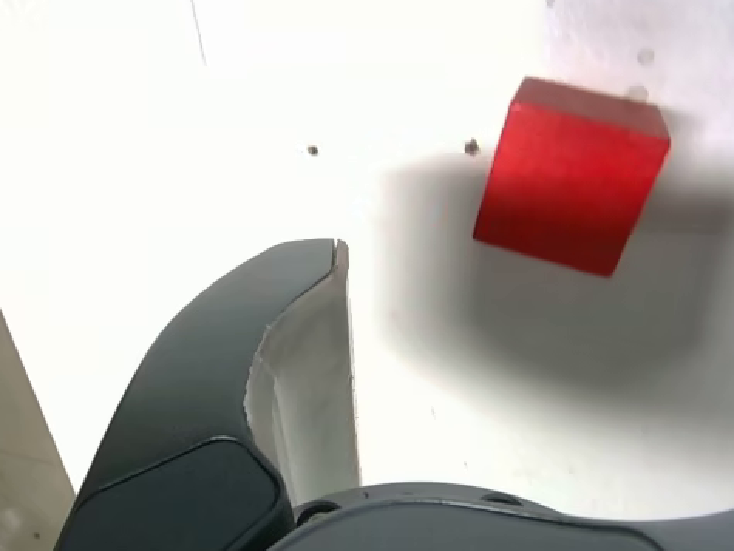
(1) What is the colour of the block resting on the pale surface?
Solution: The block is red.
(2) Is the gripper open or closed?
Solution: The gripper appears to be open.
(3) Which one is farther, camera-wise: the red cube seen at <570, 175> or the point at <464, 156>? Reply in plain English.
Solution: As for the red cube seen at <570, 175> and the point at <464, 156>, the farther away is the point at <464, 156>.
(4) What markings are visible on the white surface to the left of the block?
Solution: Small dark spots
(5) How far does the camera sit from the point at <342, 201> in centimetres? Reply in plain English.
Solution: The point at <342, 201> appears at a camera distance of 23.0 cm.
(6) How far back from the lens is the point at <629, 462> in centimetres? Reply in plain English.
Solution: Measured from the camera, the point at <629, 462> is 24.1 cm away.
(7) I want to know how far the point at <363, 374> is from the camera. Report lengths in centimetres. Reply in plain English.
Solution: The photo places the point at <363, 374> at a depth of 26.3 cm.
